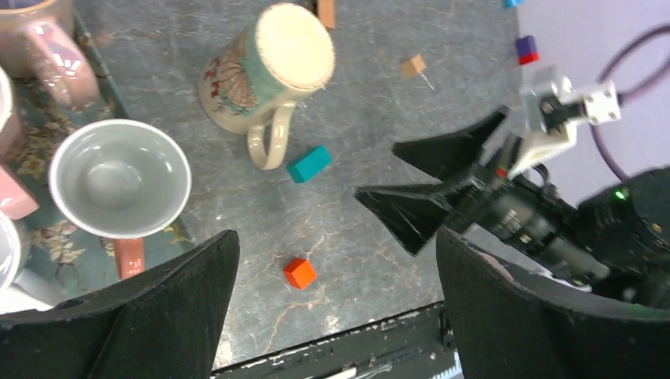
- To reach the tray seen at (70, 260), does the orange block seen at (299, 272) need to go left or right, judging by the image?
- left
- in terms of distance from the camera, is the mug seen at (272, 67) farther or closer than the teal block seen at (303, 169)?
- closer
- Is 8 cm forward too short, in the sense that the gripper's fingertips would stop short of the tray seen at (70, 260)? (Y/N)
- N
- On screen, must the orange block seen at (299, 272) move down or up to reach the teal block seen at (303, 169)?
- up
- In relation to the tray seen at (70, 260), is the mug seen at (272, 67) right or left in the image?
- right
